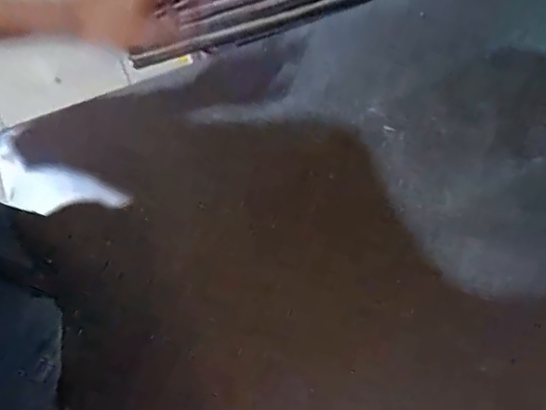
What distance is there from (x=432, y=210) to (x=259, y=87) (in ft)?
0.905

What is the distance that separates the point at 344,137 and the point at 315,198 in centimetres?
8.7

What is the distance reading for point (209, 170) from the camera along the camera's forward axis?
67.4 cm

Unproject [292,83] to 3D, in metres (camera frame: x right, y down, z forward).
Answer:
(0.028, -0.156, 0.703)

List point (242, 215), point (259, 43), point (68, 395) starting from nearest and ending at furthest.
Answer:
point (68, 395) < point (242, 215) < point (259, 43)

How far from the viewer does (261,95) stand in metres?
0.706

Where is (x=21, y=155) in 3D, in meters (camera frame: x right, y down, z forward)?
(-0.303, -0.056, 0.681)

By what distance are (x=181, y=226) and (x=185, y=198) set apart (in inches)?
1.47

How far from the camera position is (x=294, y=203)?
65.2cm

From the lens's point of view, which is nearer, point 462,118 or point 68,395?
point 68,395

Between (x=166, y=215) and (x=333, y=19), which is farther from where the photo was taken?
(x=333, y=19)

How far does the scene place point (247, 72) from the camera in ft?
2.337

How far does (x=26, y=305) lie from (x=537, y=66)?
67.8 centimetres

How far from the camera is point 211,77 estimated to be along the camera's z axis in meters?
0.717

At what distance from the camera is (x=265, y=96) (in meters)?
0.704

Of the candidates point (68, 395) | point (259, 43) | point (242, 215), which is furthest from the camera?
point (259, 43)

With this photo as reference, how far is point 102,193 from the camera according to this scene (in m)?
0.657

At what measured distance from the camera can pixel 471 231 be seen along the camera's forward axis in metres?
0.641

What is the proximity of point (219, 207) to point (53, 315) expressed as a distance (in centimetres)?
21.8

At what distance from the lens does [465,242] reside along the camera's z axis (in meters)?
0.635

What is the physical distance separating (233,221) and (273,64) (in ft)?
0.720

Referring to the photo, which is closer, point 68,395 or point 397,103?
point 68,395

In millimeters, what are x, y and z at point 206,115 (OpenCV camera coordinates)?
(-82, -113, 702)
